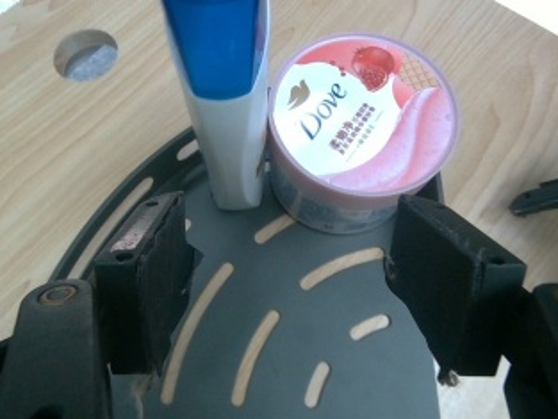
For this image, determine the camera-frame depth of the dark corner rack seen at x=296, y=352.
8.8 inches
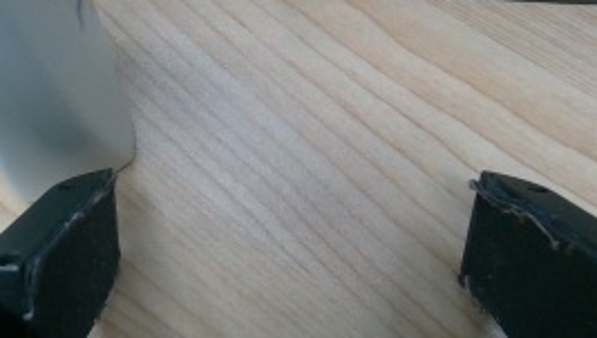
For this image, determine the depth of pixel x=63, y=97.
3.1 inches
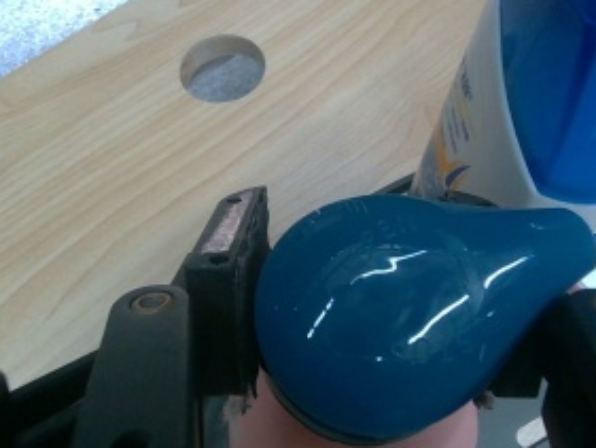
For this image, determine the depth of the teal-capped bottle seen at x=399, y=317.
2.8 inches
